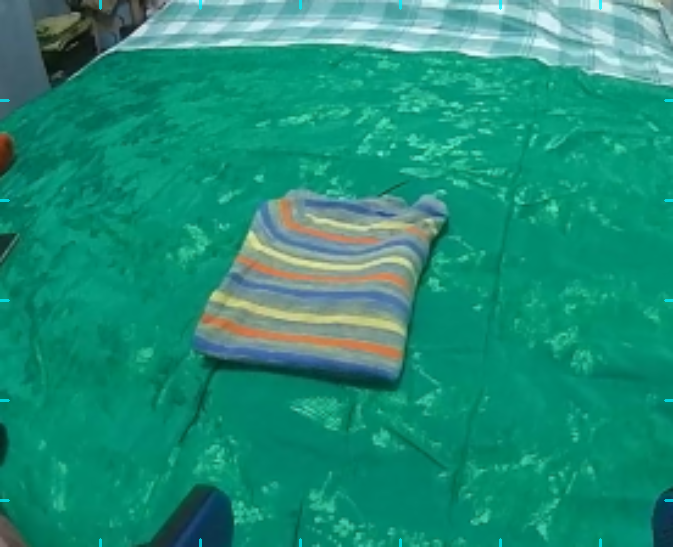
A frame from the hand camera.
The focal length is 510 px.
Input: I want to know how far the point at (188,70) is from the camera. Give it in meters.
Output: 1.186 m.
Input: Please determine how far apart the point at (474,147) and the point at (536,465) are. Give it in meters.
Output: 0.514 m.
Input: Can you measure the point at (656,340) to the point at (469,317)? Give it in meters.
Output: 0.186 m.
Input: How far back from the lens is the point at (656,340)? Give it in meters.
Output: 0.411 m.
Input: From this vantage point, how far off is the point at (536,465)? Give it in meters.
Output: 0.338 m.
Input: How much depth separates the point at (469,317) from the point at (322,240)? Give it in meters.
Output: 0.079 m.
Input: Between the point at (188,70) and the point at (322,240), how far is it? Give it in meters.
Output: 0.890 m.
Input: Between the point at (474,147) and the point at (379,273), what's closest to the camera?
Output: The point at (379,273).
